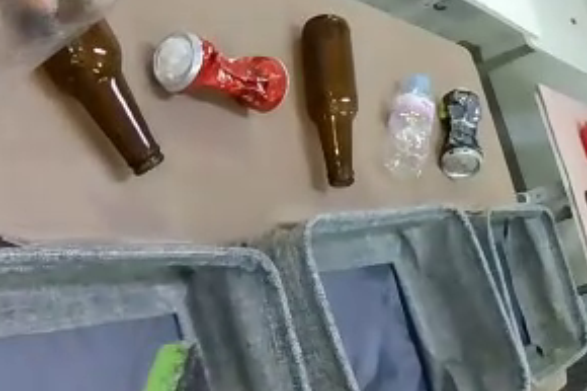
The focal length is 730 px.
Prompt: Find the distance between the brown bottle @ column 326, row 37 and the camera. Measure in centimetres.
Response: about 77.2 cm

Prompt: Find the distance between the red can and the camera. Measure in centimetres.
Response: about 56.9 cm

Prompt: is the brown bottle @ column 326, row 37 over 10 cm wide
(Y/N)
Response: N

